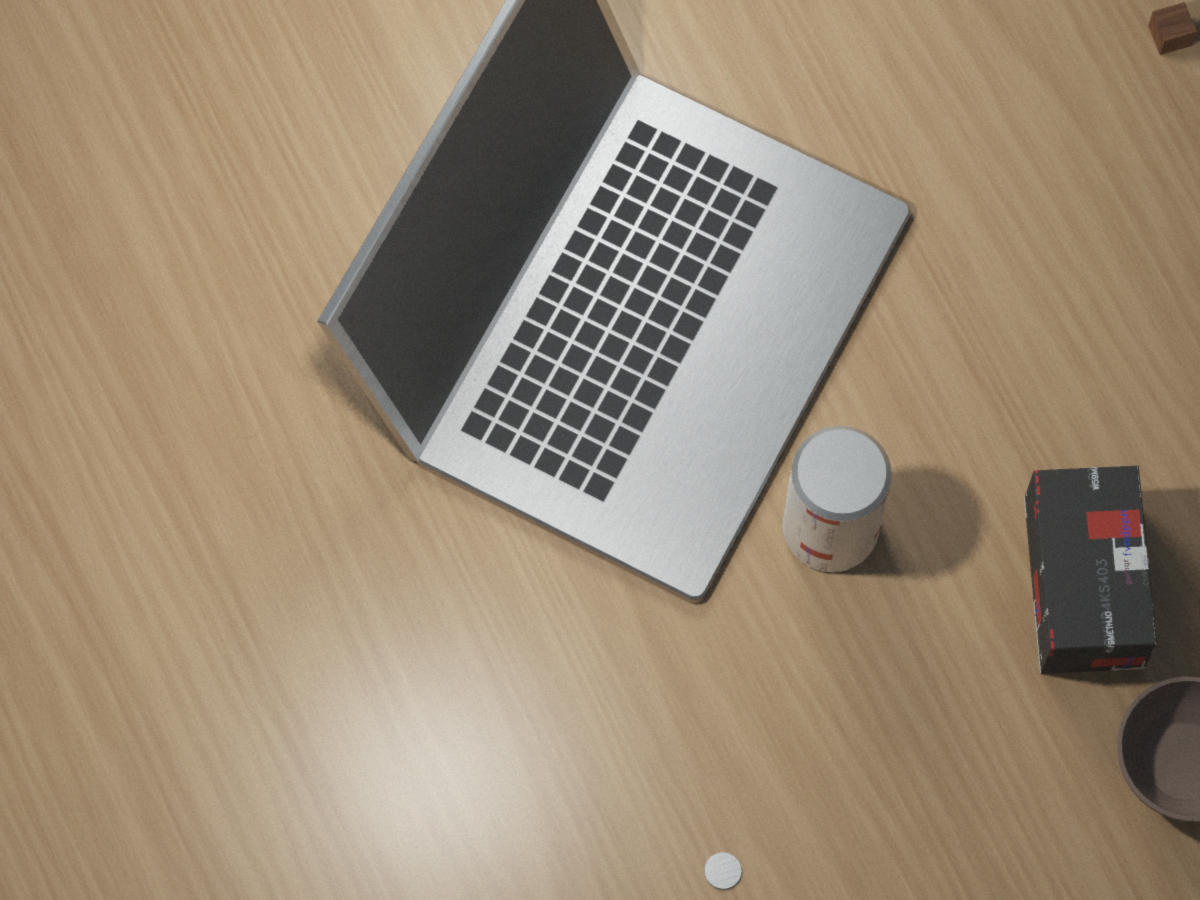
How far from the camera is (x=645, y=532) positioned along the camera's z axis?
2612 millimetres

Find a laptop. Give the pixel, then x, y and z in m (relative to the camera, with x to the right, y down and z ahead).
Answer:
(605,296), at (0.004, -0.107, 2.667)

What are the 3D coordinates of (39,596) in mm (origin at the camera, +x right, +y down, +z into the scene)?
(-381, 100, 2608)

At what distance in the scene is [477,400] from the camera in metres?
2.641

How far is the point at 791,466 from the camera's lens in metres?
2.517

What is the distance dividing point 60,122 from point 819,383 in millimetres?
571

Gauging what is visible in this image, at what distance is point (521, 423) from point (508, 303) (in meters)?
0.089

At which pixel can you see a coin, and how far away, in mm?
[722,870], 2546 mm

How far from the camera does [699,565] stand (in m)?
2.605

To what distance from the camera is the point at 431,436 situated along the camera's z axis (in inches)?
103.66

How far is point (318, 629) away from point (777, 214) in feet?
1.428

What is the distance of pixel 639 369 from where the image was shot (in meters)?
2.649

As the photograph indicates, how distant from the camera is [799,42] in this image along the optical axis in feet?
9.003

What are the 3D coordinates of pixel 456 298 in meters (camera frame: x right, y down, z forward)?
(-0.097, -0.103, 2.595)

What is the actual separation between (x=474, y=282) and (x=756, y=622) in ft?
0.986

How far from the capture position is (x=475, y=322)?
2631 millimetres
